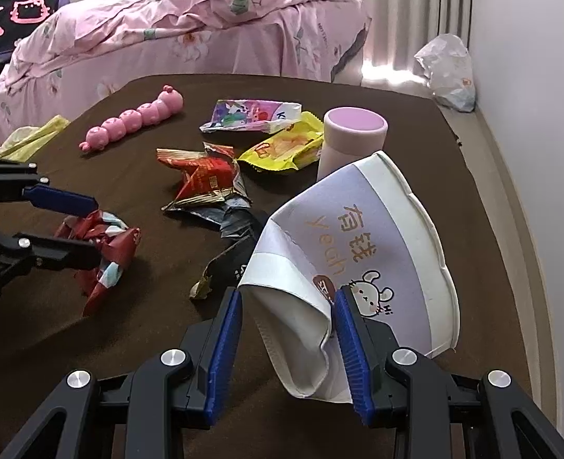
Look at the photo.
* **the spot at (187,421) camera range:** 64 mm
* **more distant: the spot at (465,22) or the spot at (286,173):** the spot at (465,22)
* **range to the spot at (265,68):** 584 mm
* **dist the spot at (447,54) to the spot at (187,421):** 1949 mm
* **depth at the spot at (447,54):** 1430 mm
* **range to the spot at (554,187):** 649 mm
